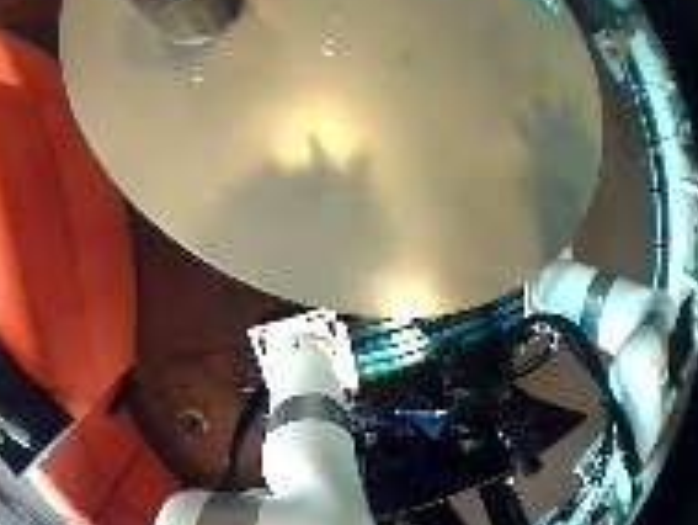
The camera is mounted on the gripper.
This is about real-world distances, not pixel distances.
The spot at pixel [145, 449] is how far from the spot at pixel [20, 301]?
around 121.2 centimeters
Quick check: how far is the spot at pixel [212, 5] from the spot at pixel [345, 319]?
around 41.5 centimeters
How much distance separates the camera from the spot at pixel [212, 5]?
around 18.6 centimeters
